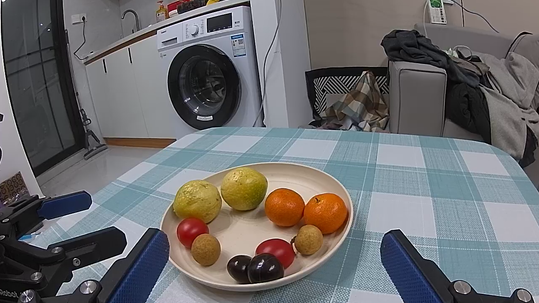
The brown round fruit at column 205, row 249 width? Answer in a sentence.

In reality, the brown round fruit at column 205, row 249 is 0.026 m wide.

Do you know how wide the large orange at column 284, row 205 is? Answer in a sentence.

Measured across, the large orange at column 284, row 205 comes to 0.038 m.

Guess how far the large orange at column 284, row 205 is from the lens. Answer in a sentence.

The camera is separated from the large orange at column 284, row 205 by 0.244 m.

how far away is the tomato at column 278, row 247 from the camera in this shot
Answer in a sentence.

The range from the camera to the tomato at column 278, row 247 is 0.196 m.

